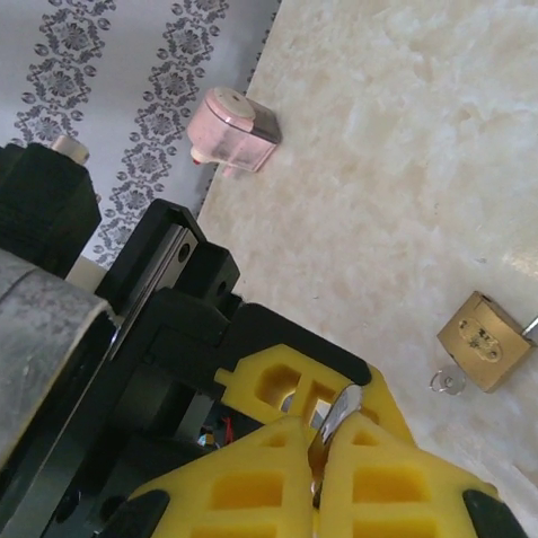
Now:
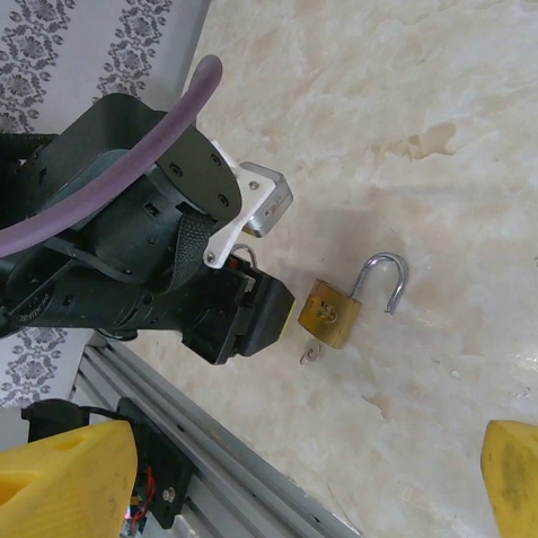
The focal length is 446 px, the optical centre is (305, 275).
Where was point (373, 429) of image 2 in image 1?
[524, 510]
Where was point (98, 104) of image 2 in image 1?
moved
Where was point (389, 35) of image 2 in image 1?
out of view
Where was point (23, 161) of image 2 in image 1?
moved
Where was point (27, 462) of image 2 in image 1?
on the gripper
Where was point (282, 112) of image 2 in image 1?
[449, 21]
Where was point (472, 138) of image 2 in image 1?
out of view
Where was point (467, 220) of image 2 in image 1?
out of view
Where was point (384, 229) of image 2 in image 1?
out of view
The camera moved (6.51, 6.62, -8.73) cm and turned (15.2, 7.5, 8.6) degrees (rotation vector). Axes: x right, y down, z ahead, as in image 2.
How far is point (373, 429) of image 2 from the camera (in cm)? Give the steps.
Same point in image 1: (524, 510)
Lens distortion: small
Corrected for the turn = (524, 510) rotated by (-15.2, -7.5, -8.6) degrees = (533, 627)
Disparity in y = 627 - 429 = 198 px
Pixels from centre = 627 - 275 = 352 px
Depth = (focal length · move down - pixels from centre · move ahead) / disparity = (446 · 6.62 - 352 · (-8.73)) / 198 = (2952.52 - (-3072.96)) / 198 = 6025.48 / 198 = 30.4 cm
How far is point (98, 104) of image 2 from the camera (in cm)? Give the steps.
Same point in image 1: it moved, so can't triangulate
Depth by eye ≈ 17.5 cm
